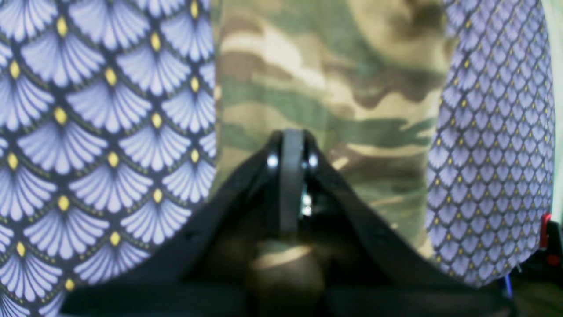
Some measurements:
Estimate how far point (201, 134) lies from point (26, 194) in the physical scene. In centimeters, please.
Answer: 8.1 cm.
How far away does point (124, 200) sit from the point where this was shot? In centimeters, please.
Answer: 12.3 cm.
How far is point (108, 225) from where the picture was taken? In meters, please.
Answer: 0.120 m.
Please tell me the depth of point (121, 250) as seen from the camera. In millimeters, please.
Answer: 122 mm.
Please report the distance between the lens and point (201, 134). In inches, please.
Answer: 5.4 in.
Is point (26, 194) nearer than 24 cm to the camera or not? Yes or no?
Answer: Yes.
